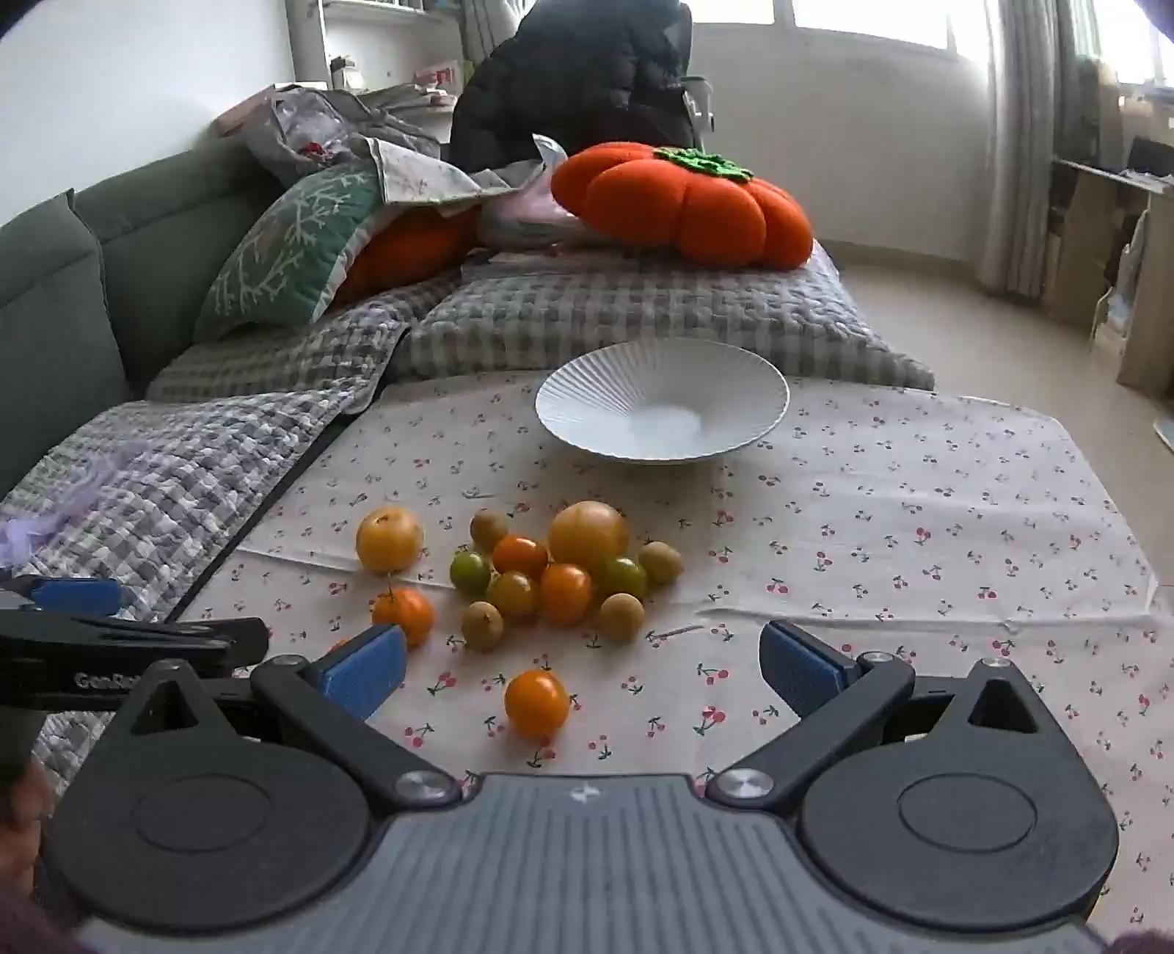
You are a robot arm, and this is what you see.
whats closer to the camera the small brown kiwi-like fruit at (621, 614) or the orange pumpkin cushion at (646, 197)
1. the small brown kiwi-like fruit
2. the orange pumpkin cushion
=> 1
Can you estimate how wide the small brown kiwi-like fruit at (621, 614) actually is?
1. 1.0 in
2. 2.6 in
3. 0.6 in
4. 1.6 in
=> 1
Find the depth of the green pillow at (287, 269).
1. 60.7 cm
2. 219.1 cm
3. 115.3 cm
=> 1
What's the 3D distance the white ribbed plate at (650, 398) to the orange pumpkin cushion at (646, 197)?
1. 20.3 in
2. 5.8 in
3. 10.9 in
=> 3
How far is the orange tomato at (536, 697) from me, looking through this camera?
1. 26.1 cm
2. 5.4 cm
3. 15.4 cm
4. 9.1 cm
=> 1
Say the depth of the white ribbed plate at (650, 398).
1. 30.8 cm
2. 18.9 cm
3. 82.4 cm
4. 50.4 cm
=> 4
